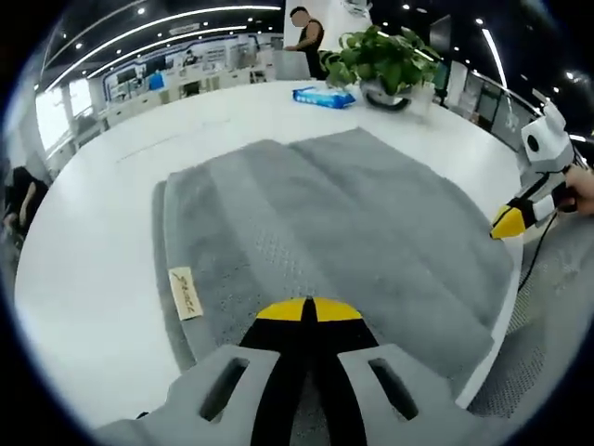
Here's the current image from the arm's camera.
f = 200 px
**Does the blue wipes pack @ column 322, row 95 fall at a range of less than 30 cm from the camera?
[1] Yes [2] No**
[2] No

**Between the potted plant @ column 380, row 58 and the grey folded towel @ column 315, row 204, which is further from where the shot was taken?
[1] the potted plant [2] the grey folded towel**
[1] the potted plant

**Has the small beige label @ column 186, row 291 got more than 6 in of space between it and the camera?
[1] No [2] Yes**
[1] No

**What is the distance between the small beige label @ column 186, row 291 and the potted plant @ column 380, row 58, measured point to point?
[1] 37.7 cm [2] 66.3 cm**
[2] 66.3 cm

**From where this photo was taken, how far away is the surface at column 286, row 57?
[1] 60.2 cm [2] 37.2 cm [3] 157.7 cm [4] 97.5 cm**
[3] 157.7 cm

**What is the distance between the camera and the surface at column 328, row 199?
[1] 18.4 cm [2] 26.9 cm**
[1] 18.4 cm

